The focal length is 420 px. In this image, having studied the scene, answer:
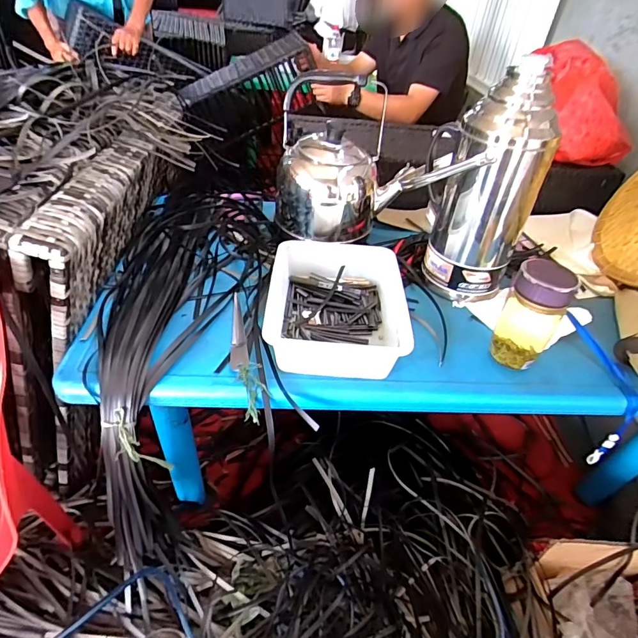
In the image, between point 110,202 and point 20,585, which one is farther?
point 20,585

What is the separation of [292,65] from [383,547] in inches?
56.35

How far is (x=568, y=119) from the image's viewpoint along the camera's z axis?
101.3 cm

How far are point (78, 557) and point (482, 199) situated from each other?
3.201 ft

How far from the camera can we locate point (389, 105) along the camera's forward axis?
1.489 m

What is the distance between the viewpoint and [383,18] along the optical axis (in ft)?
5.547

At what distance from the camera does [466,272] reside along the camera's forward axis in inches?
29.84

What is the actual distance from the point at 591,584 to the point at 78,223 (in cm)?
109.2

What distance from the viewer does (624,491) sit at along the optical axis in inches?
40.43

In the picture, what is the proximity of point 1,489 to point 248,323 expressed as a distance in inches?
15.52

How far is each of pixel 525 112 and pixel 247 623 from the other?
96.0 cm

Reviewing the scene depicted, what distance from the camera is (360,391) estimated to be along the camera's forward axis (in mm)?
605

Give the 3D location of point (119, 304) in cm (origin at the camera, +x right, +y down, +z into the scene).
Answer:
(-31.9, -2.3, 68.0)

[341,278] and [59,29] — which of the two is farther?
[59,29]

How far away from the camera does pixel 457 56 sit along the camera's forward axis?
1.554m

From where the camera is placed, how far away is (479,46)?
82.96 inches

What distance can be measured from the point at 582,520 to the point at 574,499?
61 mm

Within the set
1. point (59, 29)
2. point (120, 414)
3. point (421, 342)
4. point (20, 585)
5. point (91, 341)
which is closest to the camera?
point (120, 414)

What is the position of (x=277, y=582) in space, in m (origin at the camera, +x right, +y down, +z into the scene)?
(-0.077, 0.492, 0.793)

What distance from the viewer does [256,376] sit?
59.5 cm

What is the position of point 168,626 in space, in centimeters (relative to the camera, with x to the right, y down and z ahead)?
(-26.4, 53.9, 74.4)

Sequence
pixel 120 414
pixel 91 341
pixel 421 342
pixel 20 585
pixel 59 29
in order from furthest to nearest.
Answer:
pixel 59 29
pixel 20 585
pixel 421 342
pixel 91 341
pixel 120 414

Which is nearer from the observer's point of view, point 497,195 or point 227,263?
point 497,195
